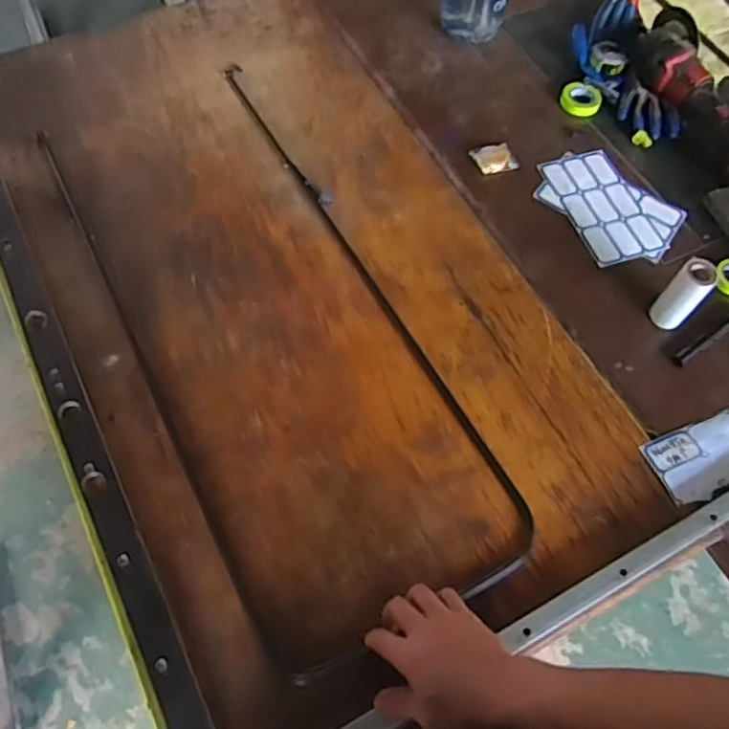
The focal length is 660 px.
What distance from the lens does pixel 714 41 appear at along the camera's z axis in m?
1.21

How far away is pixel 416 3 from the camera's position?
121.3 centimetres

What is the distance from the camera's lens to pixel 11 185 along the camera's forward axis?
972 mm

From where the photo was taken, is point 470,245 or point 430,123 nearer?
point 470,245

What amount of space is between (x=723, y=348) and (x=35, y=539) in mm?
1454

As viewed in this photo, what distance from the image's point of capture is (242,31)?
115.3 centimetres

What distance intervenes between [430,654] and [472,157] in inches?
28.69

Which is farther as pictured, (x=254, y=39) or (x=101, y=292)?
(x=254, y=39)

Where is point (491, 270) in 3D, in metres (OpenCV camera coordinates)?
(0.178, -0.132, 0.920)

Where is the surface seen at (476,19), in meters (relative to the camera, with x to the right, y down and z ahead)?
(0.195, -0.597, 1.136)

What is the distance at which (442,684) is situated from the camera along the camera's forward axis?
0.59 meters

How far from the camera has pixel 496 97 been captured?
3.534ft

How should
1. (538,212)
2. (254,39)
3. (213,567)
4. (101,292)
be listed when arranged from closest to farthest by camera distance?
(213,567) < (101,292) < (538,212) < (254,39)

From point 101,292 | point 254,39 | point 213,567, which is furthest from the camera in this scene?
point 254,39

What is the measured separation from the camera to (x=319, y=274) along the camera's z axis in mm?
921

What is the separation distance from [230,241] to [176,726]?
2.006 feet

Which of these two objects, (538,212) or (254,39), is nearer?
(538,212)

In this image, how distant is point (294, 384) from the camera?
843 millimetres

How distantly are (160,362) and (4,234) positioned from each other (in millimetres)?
312

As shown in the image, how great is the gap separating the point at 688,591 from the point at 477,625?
105.4 cm

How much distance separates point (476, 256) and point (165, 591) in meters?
0.59

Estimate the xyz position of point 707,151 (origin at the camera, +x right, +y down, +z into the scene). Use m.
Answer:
(0.534, -0.331, 1.021)

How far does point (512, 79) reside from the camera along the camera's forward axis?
108.6cm
